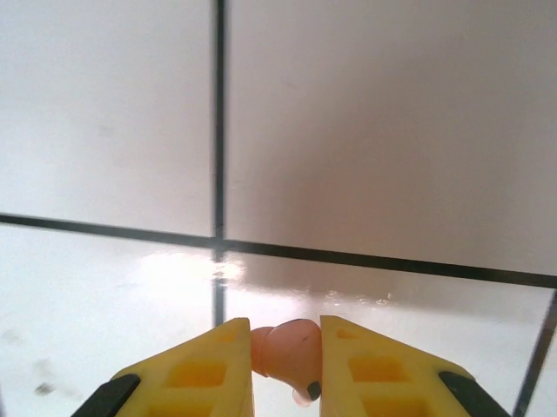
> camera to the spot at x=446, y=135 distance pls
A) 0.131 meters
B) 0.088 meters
B) 0.088 meters
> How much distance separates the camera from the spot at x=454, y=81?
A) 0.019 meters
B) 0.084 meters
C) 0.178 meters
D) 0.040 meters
B) 0.084 meters
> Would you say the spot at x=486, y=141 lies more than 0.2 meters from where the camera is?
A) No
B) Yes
A) No
